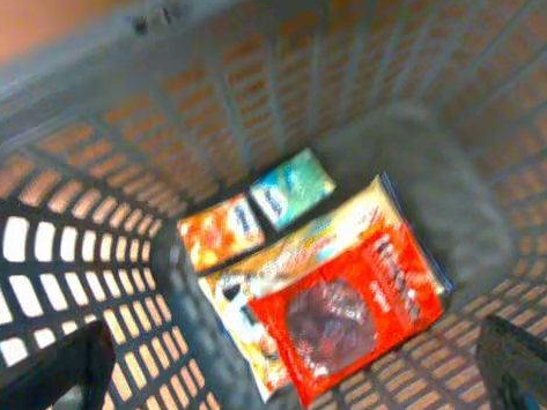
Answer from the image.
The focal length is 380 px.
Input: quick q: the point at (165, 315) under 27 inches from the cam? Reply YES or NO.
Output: YES
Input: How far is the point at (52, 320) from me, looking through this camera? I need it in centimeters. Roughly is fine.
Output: Approximately 23 centimeters
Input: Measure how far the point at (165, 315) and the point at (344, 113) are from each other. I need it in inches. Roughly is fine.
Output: Approximately 11 inches
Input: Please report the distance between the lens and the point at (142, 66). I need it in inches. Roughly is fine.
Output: Approximately 8 inches
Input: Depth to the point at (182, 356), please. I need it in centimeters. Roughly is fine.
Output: Approximately 36 centimeters
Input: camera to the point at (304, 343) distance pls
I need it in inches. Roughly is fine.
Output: Approximately 14 inches
